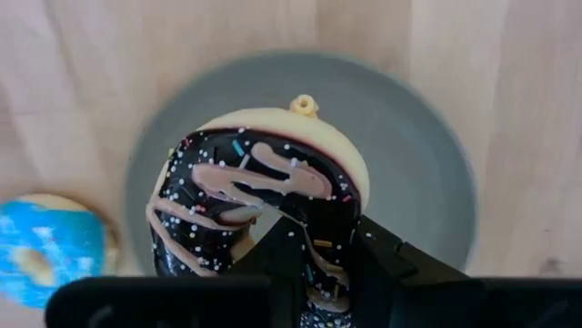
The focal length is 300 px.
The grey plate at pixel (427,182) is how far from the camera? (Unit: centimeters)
15.9 centimeters

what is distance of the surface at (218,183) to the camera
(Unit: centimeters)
8.0 centimeters

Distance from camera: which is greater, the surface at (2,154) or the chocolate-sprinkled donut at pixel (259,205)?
The surface at (2,154)

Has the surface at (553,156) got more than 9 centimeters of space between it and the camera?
Yes

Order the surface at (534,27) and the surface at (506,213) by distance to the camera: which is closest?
The surface at (534,27)

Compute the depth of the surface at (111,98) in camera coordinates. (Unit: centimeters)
16.7 centimeters

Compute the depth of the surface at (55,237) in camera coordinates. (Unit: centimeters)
17.6 centimeters

